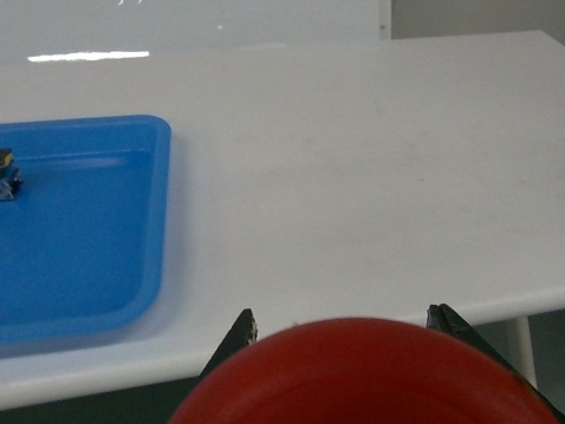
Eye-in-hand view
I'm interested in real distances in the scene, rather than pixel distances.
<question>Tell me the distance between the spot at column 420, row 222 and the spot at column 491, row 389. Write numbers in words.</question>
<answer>fifteen inches</answer>
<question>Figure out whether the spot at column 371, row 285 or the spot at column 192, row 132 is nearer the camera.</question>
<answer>the spot at column 371, row 285</answer>
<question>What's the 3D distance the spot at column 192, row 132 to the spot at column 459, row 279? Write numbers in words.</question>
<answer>twelve inches</answer>
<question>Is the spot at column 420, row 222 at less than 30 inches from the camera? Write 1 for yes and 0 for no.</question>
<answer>1</answer>
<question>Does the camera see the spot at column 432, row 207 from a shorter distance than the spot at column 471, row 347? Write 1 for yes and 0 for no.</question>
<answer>0</answer>
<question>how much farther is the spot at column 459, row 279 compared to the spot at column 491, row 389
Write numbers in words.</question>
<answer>twelve inches</answer>
